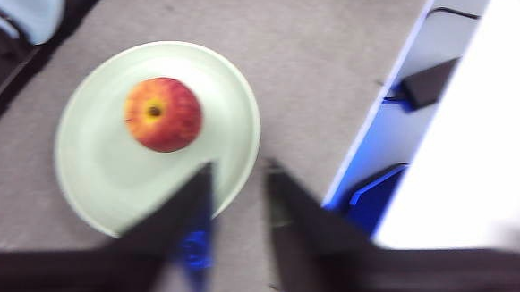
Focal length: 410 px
Pulling the apple toward the side edge of the photo it's farthest from: left or right? Answer: Right
If this image were projected onto a see-through screen, is the apple on the left or right for viewers on the projector's side? Answer: Left
